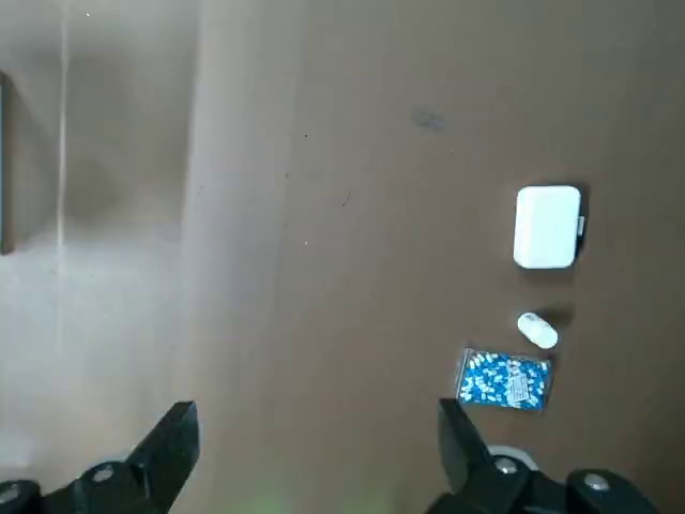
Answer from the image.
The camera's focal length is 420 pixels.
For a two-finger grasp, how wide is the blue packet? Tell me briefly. The blue packet is approximately 79 mm in width.
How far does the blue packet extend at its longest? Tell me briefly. Measured end to end, the blue packet is approximately 139 mm.
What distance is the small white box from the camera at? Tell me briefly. The camera is separated from the small white box by 536 mm.
